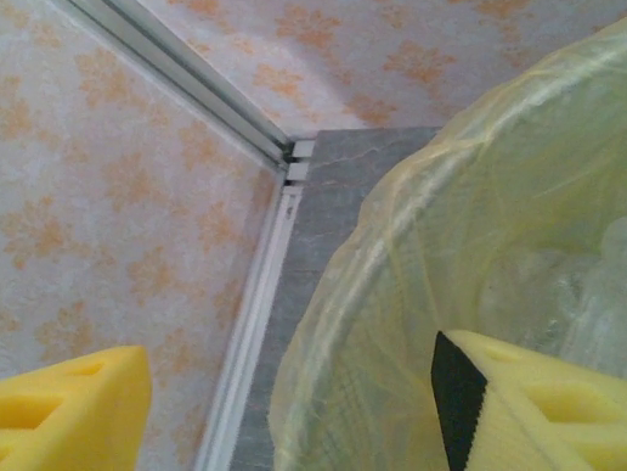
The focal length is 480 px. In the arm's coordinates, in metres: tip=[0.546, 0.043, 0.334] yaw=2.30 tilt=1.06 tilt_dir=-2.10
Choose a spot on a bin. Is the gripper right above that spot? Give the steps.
Bin: pixel (565, 149)
Where the gripper would land: (398, 390)
Gap right in the image ≈ 0.061 m
Gap up in the image ≈ 0.061 m
Image right, in the arm's axes = (cos(yaw), sin(yaw)) = (cos(2.30), sin(2.30)) = (-0.666, 0.746)
Image up, in the arm's axes = (-sin(yaw), cos(yaw)) = (-0.746, -0.666)
Move = gap right * image right + gap up * image up = 0.061 * (-0.666, 0.746) + 0.061 * (-0.746, -0.666) = (-0.086, 0.005) m
Target = tip + move = (0.546, 0.043) + (-0.086, 0.005) = (0.460, 0.048) m
Distance to move = sqrt((-0.086)^2 + 0.005^2) = 0.086 m
Lined up (within 0.02 m)? 0.086 >= 0.02, so no
